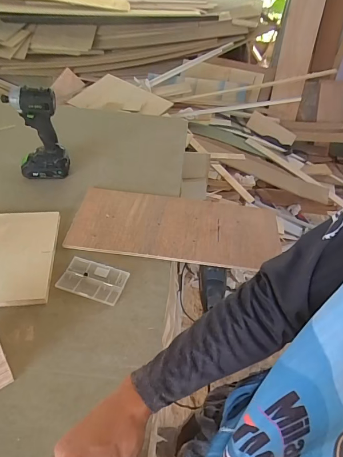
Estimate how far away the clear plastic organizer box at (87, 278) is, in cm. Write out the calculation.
Edge pixels: (64, 271), (122, 290)
True size ≈ 12.7 cm
Size in pixels = sqrt((122 - 64)^2 + (290 - 271)^2) = 61 px
Focal length ≈ 330 px
Depth = focal length * true size / size in pixels = 330 * 12.7 / 61 = 68.7 cm
